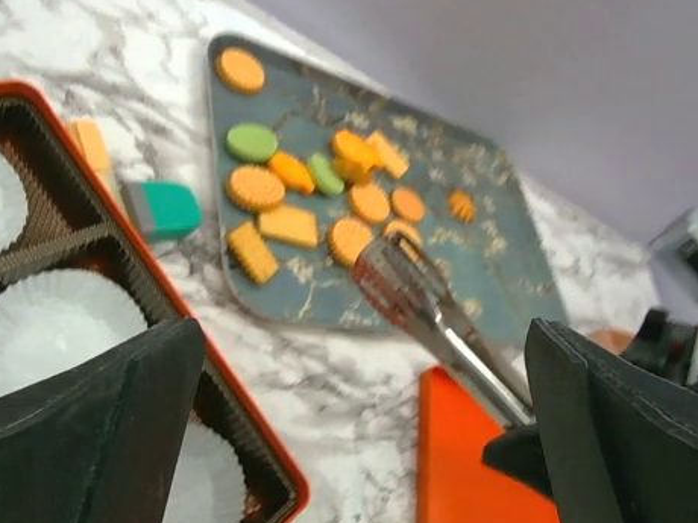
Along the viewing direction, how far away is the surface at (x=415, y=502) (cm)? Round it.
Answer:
47 cm
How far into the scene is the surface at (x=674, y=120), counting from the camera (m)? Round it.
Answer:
0.77 m
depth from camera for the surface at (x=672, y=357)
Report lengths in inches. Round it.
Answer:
11 in
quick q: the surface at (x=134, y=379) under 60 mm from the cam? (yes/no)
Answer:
no
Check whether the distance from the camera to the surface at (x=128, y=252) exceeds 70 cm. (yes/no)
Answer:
no
